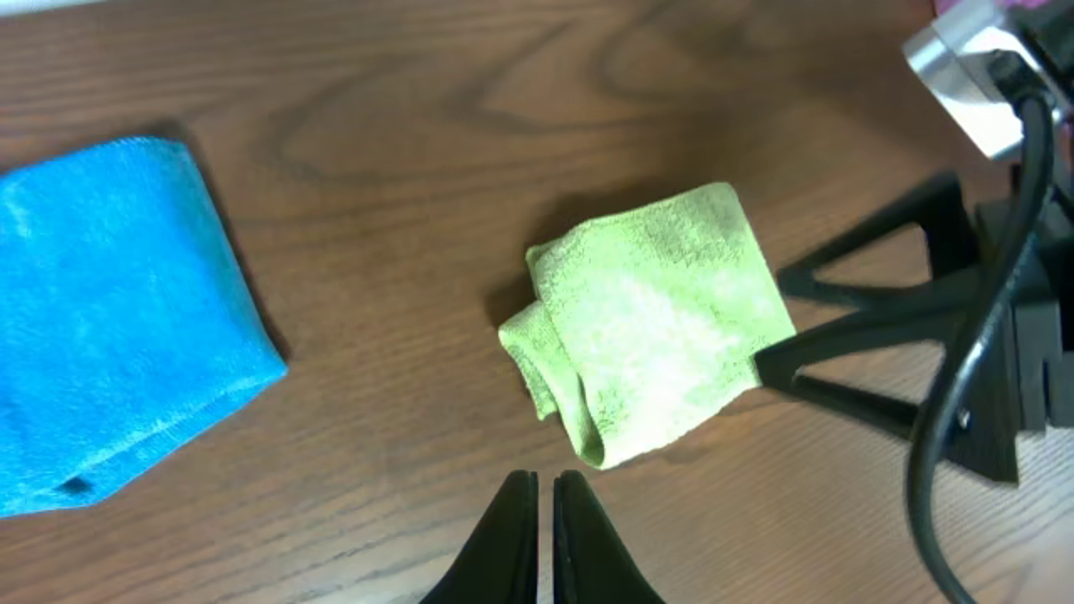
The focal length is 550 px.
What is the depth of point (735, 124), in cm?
37.4
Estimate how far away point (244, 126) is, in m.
0.293
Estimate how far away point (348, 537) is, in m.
0.279
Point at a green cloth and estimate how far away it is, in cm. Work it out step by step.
Position in the image: (650, 319)
Edges: (525, 379), (768, 268)
Span in the image = sqrt((768 - 525)^2 + (379 - 268)^2) = 267 px
True span ≈ 15.8 cm
Depth = focal length * true span / span in the image = 550 * 15.8 / 267 = 32.5 cm
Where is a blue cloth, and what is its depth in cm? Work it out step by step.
Position in the image: (140, 354)
Edges: (142, 138), (142, 472)
Span in the image = 472 - 138 = 334 px
True span ≈ 15.6 cm
Depth = focal length * true span / span in the image = 550 * 15.6 / 334 = 25.7 cm
